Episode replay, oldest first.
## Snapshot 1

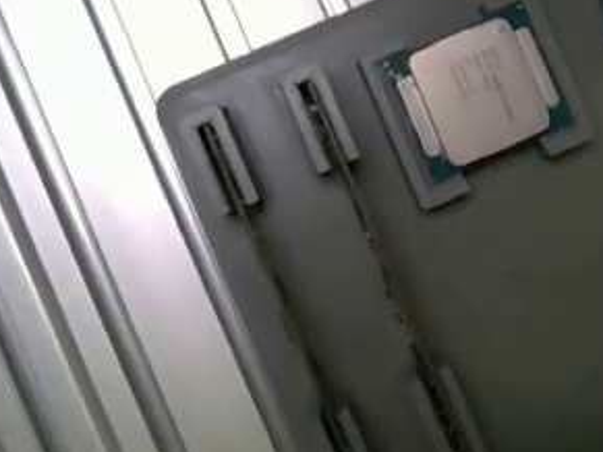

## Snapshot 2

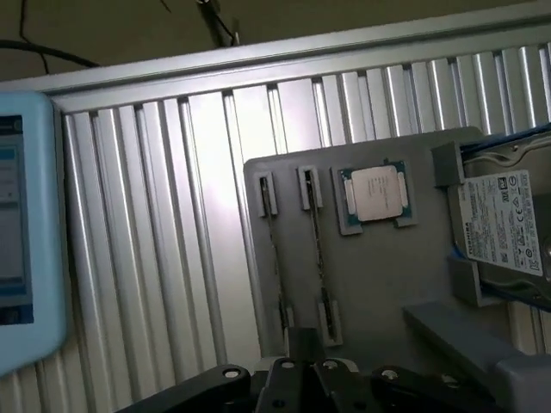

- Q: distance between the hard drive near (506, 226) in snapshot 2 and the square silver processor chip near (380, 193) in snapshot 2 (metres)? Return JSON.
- {"value_m": 0.09}
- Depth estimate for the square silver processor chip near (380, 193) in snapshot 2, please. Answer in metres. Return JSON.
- {"value_m": 0.28}
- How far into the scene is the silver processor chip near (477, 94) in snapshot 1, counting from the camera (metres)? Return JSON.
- {"value_m": 0.27}
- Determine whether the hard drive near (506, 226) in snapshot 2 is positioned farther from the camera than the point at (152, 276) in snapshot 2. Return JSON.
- {"value": false}
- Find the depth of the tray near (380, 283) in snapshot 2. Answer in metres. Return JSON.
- {"value_m": 0.29}
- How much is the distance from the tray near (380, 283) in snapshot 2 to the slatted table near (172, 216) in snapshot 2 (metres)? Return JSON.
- {"value_m": 0.19}
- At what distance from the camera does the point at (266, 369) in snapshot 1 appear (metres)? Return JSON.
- {"value_m": 0.30}
